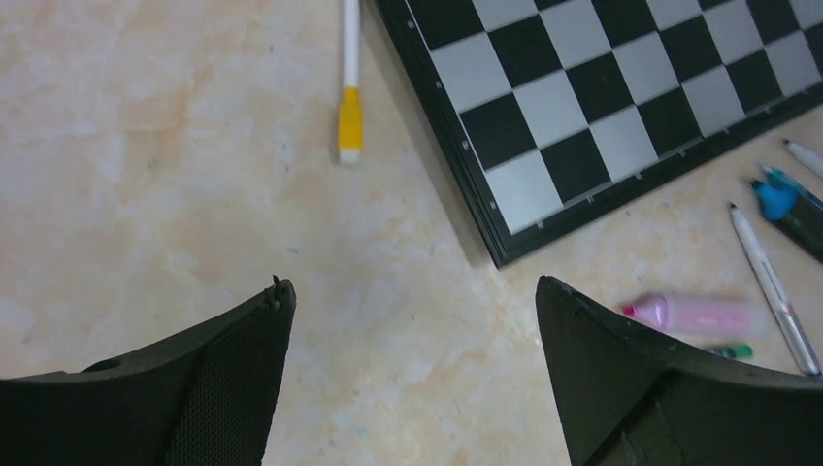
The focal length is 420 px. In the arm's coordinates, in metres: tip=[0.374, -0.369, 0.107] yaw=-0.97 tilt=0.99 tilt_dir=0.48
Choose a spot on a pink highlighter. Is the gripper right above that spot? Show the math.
Pink highlighter: pixel (709, 316)
Where the gripper would land: (389, 284)
Offset right in the picture ~ 0.201 m
Offset up in the picture ~ -0.019 m
Picture right, in the arm's axes = (cos(yaw), sin(yaw)) = (cos(-0.97), sin(-0.97)) = (0.565, -0.825)
Picture up, in the arm's axes = (-sin(yaw), cos(yaw)) = (0.825, 0.565)
Move = offset right * picture right + offset up * picture up = 0.201 * (0.565, -0.825) + (-0.019) * (0.825, 0.565) = (0.098, -0.177) m
New position = tip + move = (0.374, -0.369) + (0.098, -0.177) = (0.472, -0.546) m
Distance to move = sqrt(0.098**2 + (-0.177)**2) = 0.202 m
Lined up (within 0.02 m)? 0.202 >= 0.02, so no
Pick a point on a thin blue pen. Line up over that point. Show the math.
Thin blue pen: pixel (778, 179)
Where the gripper would land: (389, 284)
Offset right in the picture ~ 0.264 m
Offset up in the picture ~ 0.072 m
Picture right, in the arm's axes = (cos(yaw), sin(yaw)) = (cos(-0.97), sin(-0.97)) = (0.565, -0.825)
Picture up, in the arm's axes = (-sin(yaw), cos(yaw)) = (0.825, 0.565)
Move = offset right * picture right + offset up * picture up = 0.264 * (0.565, -0.825) + 0.072 * (0.825, 0.565) = (0.209, -0.177) m
New position = tip + move = (0.374, -0.369) + (0.209, -0.177) = (0.583, -0.546) m
Distance to move = sqrt(0.209**2 + (-0.177)**2) = 0.274 m
Already lined up (within 0.02 m)? 0.274 >= 0.02, so no
